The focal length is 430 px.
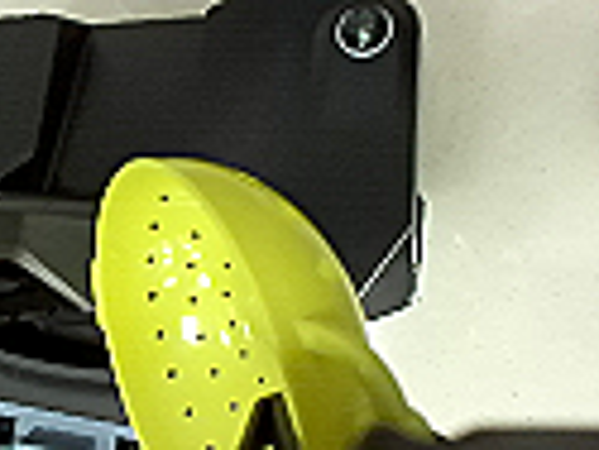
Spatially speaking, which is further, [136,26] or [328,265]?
[136,26]

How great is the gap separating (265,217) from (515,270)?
2.059 feet

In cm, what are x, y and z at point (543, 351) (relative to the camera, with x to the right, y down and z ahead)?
(35.3, 18.5, 66.7)

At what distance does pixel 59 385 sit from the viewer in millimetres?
412

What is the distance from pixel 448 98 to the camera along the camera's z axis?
0.70 meters

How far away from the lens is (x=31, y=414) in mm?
413

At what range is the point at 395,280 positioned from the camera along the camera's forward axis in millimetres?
414

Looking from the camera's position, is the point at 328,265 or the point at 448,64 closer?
the point at 328,265

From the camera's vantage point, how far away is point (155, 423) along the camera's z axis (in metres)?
0.19

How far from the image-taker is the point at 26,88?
0.50 m

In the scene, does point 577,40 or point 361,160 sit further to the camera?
point 577,40

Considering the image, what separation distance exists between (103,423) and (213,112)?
1.077 feet

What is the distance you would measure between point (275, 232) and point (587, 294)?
67.6 centimetres

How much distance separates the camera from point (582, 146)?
0.68 meters

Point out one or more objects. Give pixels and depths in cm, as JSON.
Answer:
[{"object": "yellow-green bowl", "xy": [218, 323], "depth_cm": 20.1}]

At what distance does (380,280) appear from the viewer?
0.40 meters

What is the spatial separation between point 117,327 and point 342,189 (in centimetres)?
25.9

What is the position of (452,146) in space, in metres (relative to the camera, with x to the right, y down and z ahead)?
(0.235, -0.123, 0.696)
